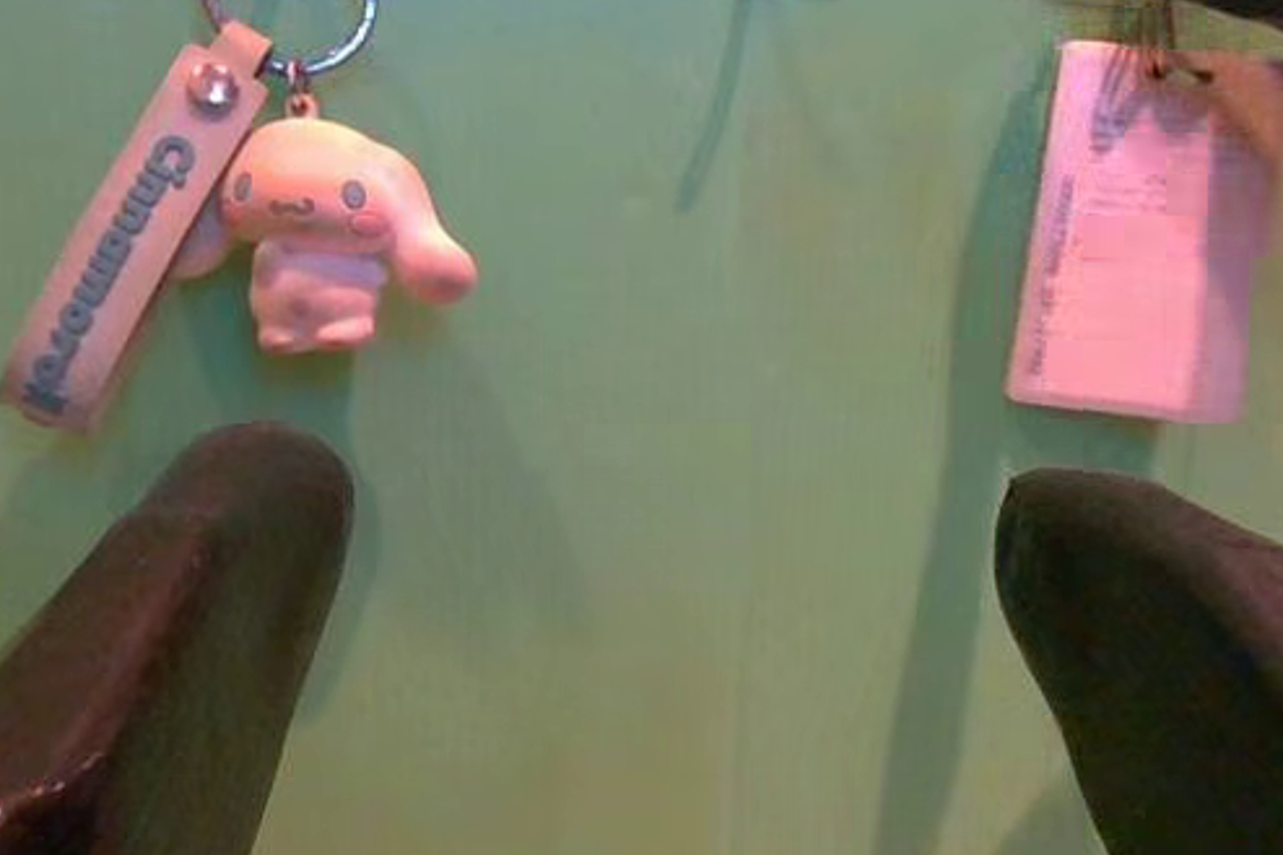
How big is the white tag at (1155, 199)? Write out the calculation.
Real size ≈ 7.5 cm
Edge pixels: (1123, 413), (1174, 79)
Apparent size = sqrt((1174 - 1123)^2 + (413 - 79)^2) = 338 px
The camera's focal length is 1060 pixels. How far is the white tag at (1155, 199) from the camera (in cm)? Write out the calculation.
Distance = focal length * real size / apparent size = 1060 * 7.5 / 338 = 23.5 cm
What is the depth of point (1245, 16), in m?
0.199
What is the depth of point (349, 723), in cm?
20.5
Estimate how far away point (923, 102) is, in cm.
21.7
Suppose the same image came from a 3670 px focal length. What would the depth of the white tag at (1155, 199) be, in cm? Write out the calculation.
Distance = focal length * real size / apparent size = 3670 * 7.5 / 338 = 81.4 cm
